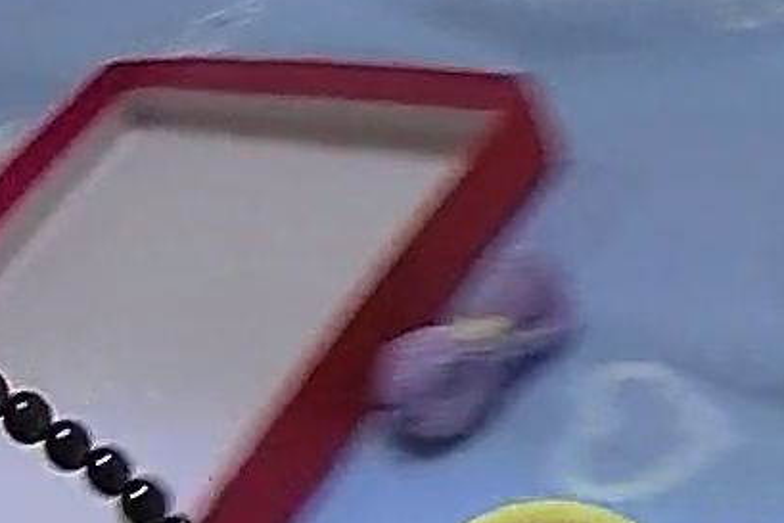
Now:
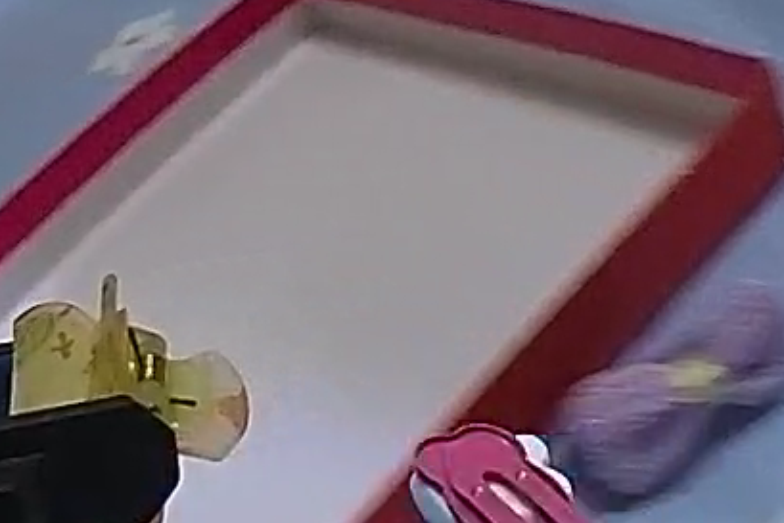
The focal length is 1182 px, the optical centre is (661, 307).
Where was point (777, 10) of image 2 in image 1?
[533, 36]
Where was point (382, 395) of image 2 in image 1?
[217, 400]
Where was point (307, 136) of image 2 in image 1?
[141, 210]
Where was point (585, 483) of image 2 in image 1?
[402, 438]
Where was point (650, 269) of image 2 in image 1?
[437, 258]
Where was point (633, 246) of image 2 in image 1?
[419, 239]
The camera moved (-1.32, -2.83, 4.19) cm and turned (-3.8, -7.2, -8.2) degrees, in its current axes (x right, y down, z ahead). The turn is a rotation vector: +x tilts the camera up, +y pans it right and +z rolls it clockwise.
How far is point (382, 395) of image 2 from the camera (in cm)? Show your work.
Match in image 1: (217, 400)
Lens distortion: too large to triangulate
Estimated depth ≈ 27.0 cm
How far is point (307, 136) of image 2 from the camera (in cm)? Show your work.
Match in image 1: (141, 210)
Lens distortion: too large to triangulate
Estimated depth ≈ 35.5 cm
